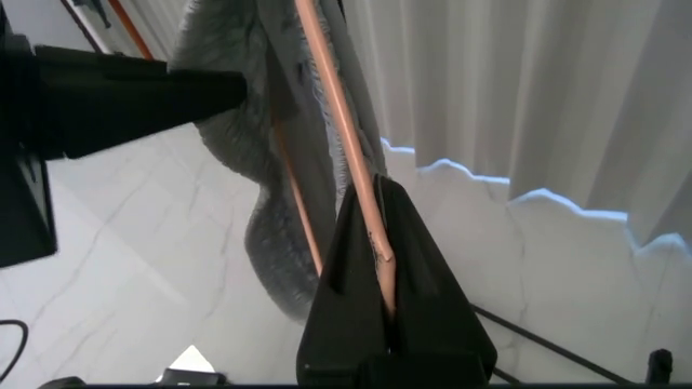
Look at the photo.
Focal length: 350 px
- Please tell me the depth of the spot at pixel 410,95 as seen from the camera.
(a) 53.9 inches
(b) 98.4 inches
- a
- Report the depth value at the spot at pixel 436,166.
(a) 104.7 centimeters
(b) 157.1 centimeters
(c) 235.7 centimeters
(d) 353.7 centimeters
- b
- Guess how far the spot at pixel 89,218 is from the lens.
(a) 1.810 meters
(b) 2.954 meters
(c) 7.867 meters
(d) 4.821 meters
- a
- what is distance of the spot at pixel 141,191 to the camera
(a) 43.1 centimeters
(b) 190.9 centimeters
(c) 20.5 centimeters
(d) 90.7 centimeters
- b
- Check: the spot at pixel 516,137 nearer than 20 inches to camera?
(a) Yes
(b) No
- b
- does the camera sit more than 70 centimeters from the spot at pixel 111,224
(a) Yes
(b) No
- a
